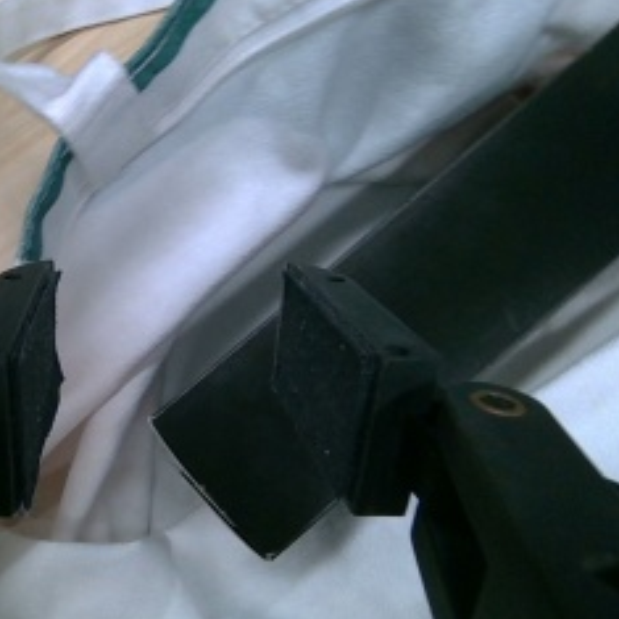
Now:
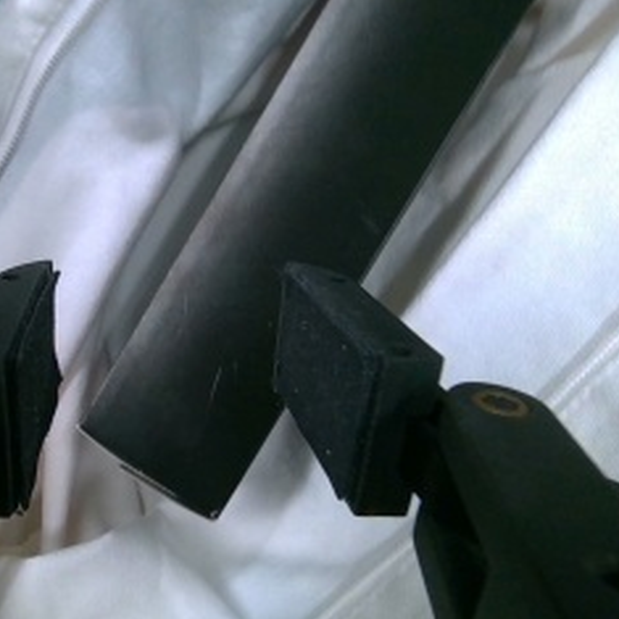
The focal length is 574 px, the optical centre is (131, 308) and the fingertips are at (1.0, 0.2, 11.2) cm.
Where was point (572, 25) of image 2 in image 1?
out of view
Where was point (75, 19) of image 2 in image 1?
[295, 26]
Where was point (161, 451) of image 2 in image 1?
[233, 473]
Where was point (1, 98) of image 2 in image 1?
[193, 71]
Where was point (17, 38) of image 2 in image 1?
[232, 21]
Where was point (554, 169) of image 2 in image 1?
out of view
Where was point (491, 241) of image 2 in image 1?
[602, 375]
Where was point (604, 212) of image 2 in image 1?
out of view
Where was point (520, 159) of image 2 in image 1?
out of view
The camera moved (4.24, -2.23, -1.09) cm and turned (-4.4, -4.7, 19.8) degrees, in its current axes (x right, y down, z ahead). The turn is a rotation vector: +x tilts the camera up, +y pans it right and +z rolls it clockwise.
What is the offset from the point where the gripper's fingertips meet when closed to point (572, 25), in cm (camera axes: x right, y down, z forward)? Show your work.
Match in image 1: out of view, so can't triangulate
Estimated depth ≈ 16.7 cm
Right of the camera ≈ 13.0 cm
Down from the camera ≈ -8.4 cm
From the fingertips = (right, down, depth) - fingertips = (13.0, -8.4, 16.7) - (1.0, 0.2, 11.2) = (12.0, -8.6, 5.5) cm
Would the fingertips close on that exact spot? no
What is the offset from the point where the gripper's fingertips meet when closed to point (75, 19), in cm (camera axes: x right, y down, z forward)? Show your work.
Match in image 1: (295, 26)
Lens distortion: small
With the camera's turn undone = (295, 26) rotated by (4.4, 4.7, -19.8) degrees = (234, -88)
Parallax in x = 234 - 75 = 159 px
Pixels from centre = 234 - 131 = 103 px
Depth = (focal length * move right - pixels from centre * move ahead) / parallax = (574 * 4.24 - 103 * (-1.09)) / 159 = (2433.76 - (-112.27)) / 159 = 2546.03 / 159 = 16.0 cm
Right of the camera = (x - centre x) * depth / focal length = (75 - 131) * 16.0 / 574 = -1.6 cm
Down from the camera = (y - centre y) * depth / focal length = (19 - 308) * 16.0 / 574 = -8.1 cm
From the fingertips = (right, down, depth) - fingertips = (-1.6, -8.1, 16.0) - (1.0, 0.2, 11.2) = (-2.6, -8.3, 4.8) cm
Would the fingertips close on that exact spot? no
